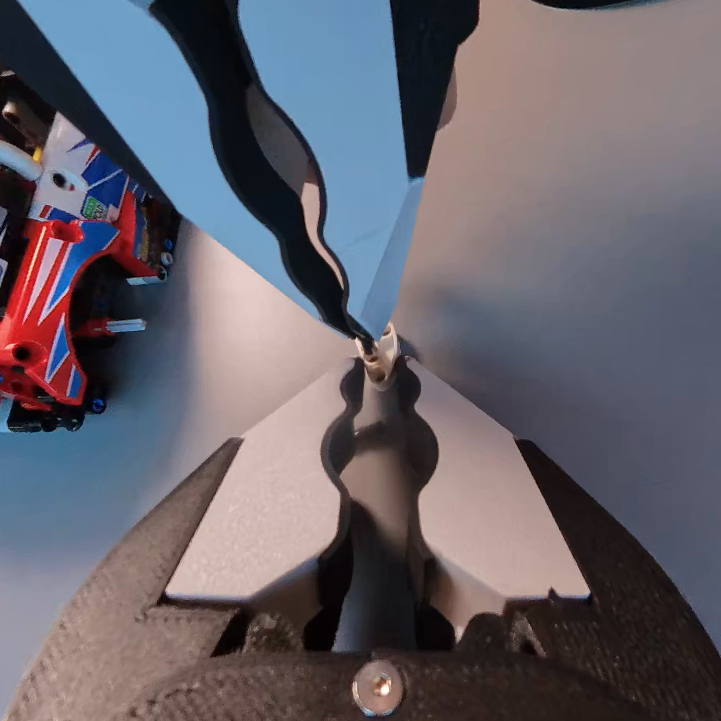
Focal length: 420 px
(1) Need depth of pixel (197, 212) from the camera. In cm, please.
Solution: 10.8 centimeters.
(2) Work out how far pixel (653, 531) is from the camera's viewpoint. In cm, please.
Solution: 11.8 centimeters.
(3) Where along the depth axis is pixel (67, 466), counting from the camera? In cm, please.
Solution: 17.8 centimeters.
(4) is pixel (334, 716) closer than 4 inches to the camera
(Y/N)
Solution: Y.
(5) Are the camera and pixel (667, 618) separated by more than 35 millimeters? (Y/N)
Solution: Y.
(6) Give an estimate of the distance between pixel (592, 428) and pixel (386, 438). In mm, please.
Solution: 69 millimeters.
